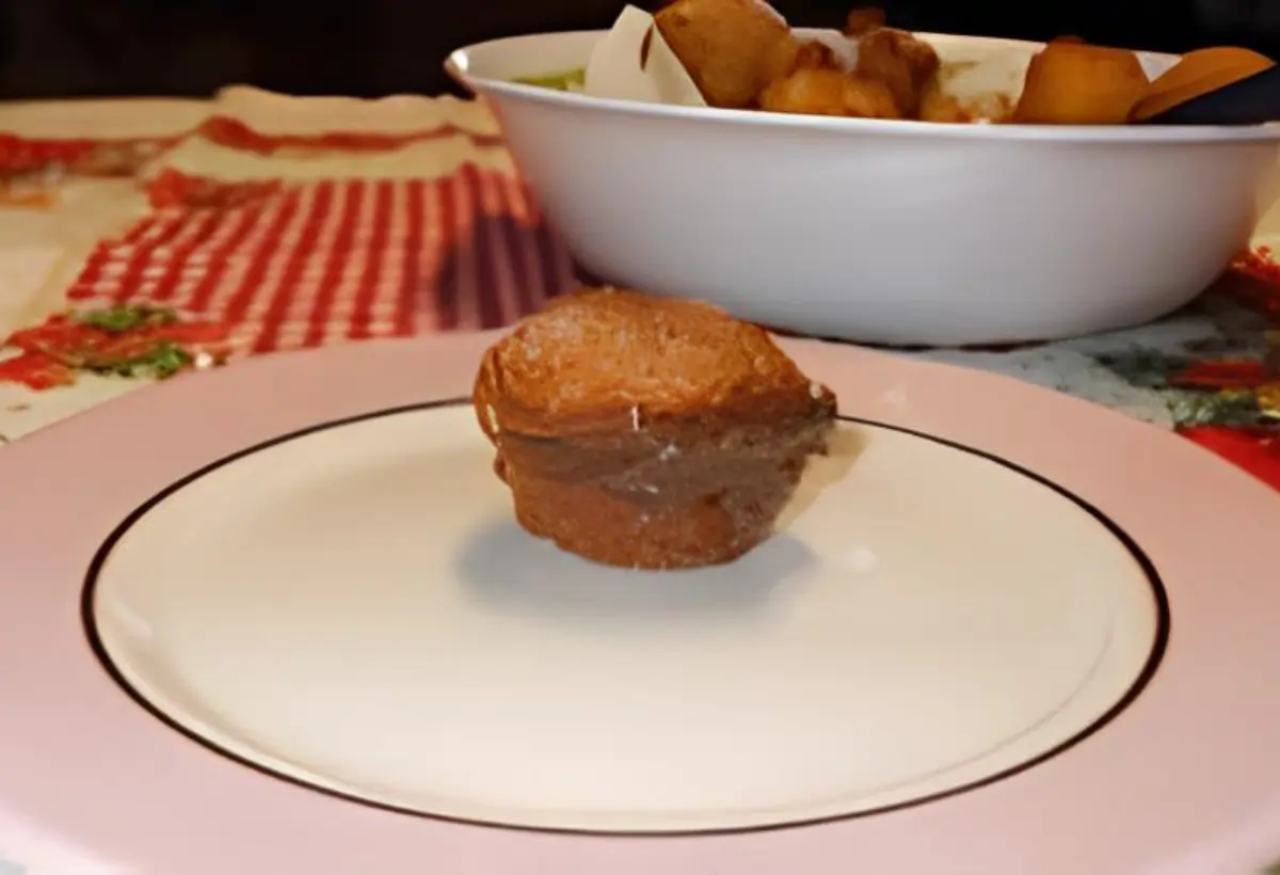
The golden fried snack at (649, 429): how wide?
7.0 centimeters

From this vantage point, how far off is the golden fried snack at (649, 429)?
42.3 centimeters

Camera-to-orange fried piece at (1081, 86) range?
55.9 centimeters

